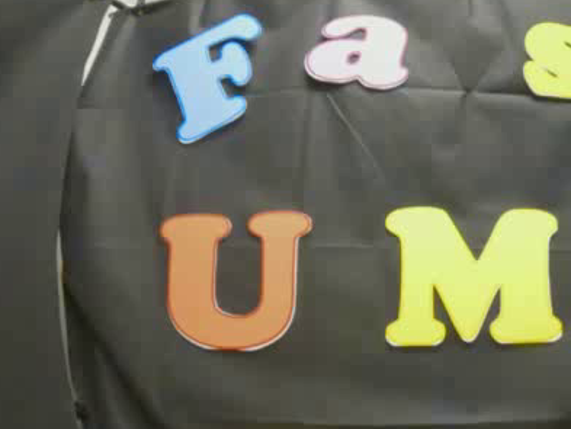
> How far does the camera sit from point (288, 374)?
86.3 cm
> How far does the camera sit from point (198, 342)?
92.3 cm
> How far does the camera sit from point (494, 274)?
85.6 cm
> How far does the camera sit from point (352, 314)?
88.3 cm
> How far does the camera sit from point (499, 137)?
96.1 cm
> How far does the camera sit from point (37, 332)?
91.4 cm
